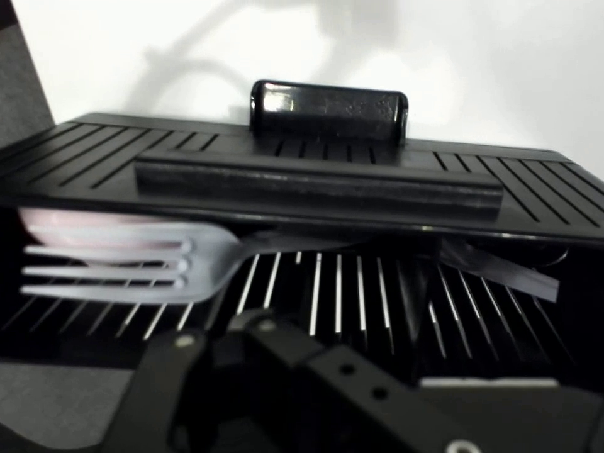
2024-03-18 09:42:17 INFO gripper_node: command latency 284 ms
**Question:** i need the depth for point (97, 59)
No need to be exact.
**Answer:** 23 cm

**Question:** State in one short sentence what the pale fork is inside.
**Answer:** The pale fork is inside a black slotted rack.

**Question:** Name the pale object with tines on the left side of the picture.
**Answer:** A fork

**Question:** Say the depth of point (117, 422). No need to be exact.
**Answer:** 9 cm

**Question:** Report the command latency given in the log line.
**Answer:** 284 ms

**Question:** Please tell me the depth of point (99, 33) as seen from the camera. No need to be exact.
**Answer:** 22 cm

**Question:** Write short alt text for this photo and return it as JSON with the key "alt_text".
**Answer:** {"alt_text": "A pale fork inside a slotted black rack, seen from a wrist or gripper camera"}

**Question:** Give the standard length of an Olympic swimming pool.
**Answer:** 50 metres

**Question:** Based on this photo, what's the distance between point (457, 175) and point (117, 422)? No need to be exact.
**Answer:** 12 cm

